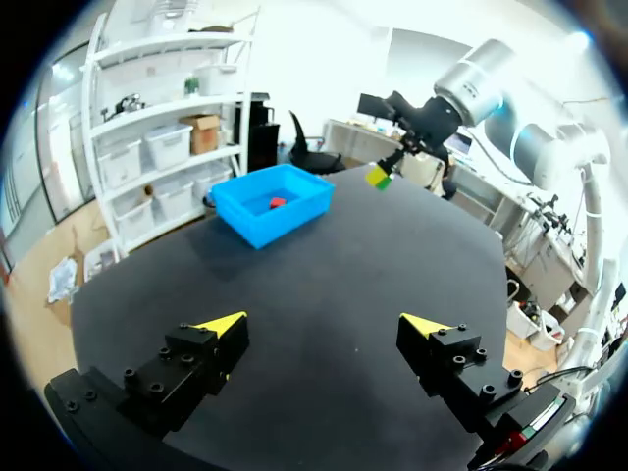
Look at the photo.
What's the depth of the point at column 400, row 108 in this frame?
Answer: 24.7 cm
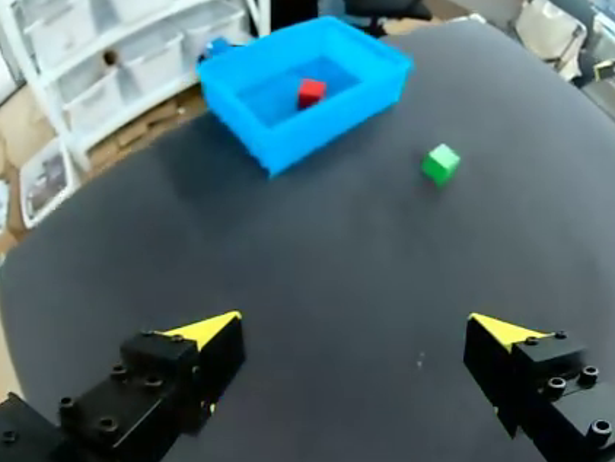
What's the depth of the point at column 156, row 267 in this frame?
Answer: 28.1 cm
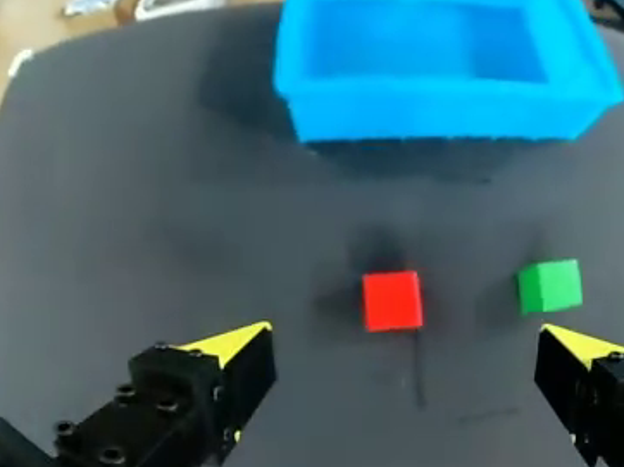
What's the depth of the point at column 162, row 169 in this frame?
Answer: 25.9 cm
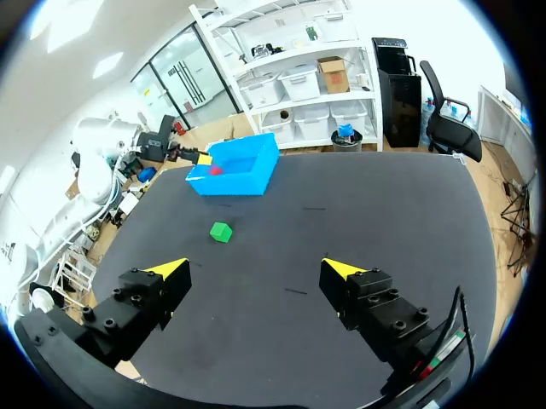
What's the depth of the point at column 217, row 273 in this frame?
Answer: 32.0 cm
